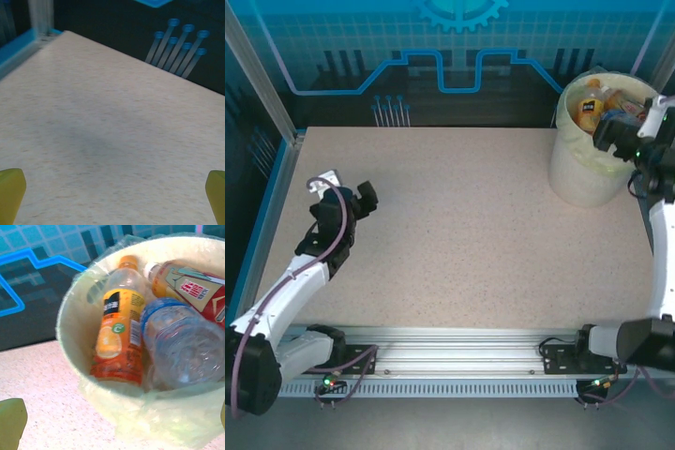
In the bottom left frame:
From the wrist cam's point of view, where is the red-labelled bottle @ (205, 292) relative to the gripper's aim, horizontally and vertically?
right by 101 mm, up by 13 mm
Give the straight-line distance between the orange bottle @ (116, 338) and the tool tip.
148 mm
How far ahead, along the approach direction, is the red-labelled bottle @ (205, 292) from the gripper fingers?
168 mm
